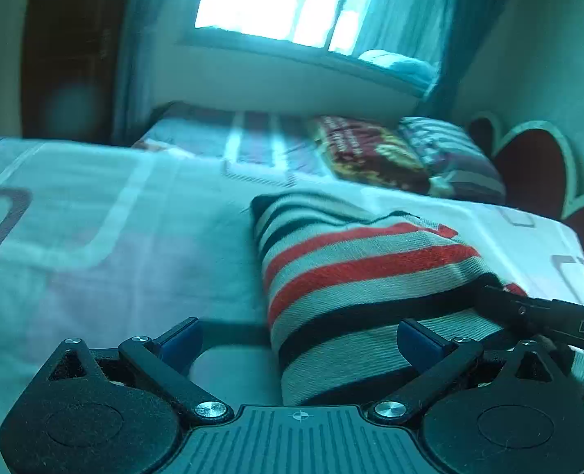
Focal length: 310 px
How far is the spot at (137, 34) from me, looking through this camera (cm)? about 122.8 cm
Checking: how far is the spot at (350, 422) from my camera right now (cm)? about 5.6 cm
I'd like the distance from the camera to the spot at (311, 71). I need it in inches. about 65.3 in
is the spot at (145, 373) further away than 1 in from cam yes
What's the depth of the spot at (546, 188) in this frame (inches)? about 47.0 in
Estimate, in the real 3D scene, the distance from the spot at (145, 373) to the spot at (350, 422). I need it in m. about 0.057 m
